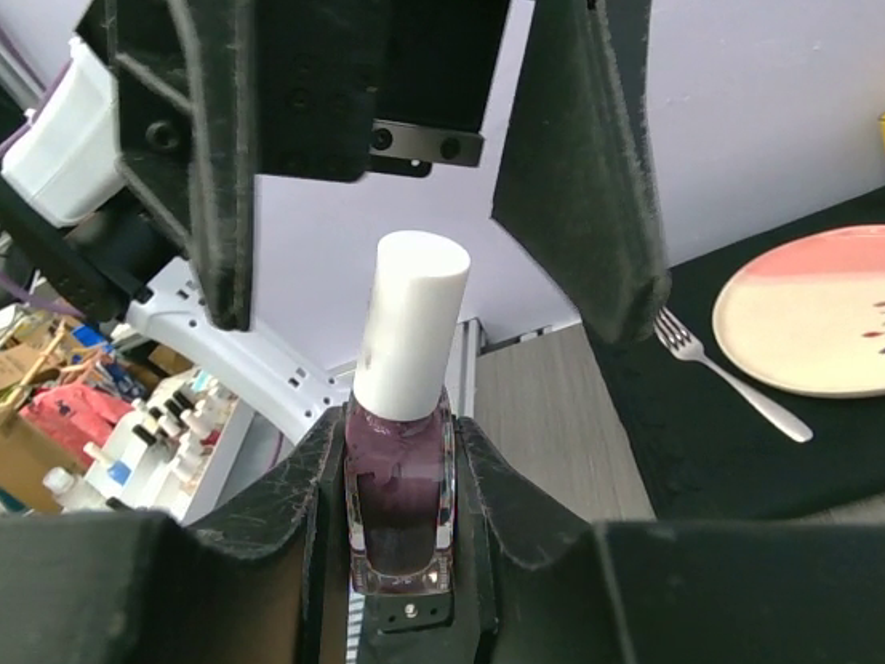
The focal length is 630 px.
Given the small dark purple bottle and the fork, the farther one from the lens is the fork.
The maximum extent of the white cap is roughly 3.3 cm.
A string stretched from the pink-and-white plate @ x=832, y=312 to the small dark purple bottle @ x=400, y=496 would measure 55.8 cm.
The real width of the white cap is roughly 1.4 cm.
